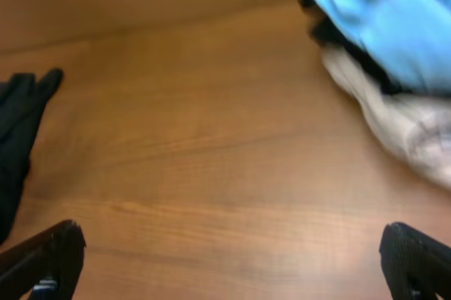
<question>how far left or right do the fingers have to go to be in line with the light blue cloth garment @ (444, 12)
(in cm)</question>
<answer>17.5 centimeters to the right.</answer>
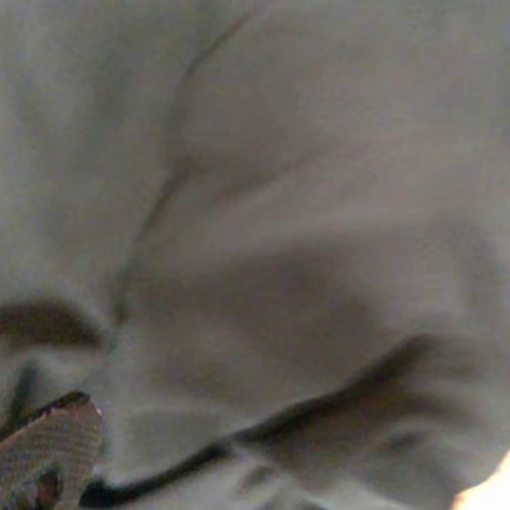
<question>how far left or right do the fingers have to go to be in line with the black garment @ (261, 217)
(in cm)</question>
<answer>1.6 centimeters to the left.</answer>
